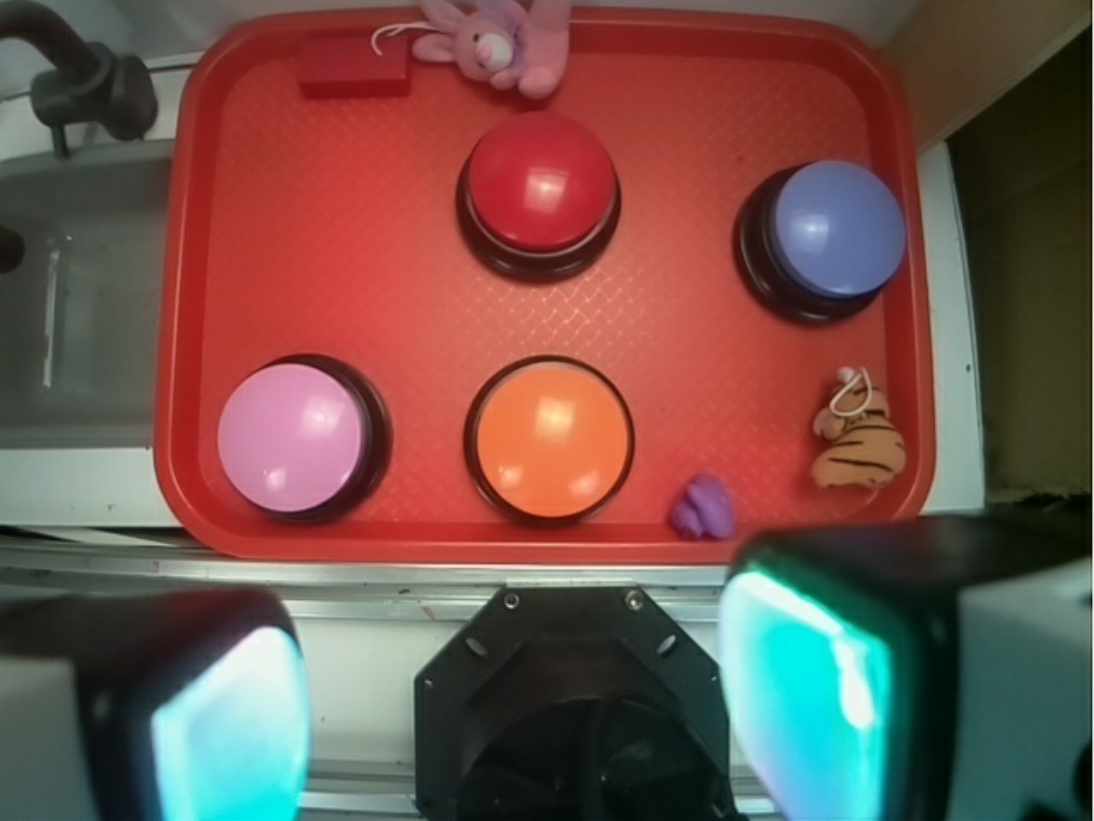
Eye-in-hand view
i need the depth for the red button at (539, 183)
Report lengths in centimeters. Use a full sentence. The red button at (539, 183) lies at roughly 26.9cm from the camera.
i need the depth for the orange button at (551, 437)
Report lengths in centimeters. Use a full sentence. The orange button at (551, 437) lies at roughly 25.9cm from the camera.
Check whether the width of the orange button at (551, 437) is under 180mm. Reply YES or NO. YES
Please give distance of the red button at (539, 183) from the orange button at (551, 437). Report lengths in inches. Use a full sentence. The distance from the red button at (539, 183) to the orange button at (551, 437) is 4.8in.
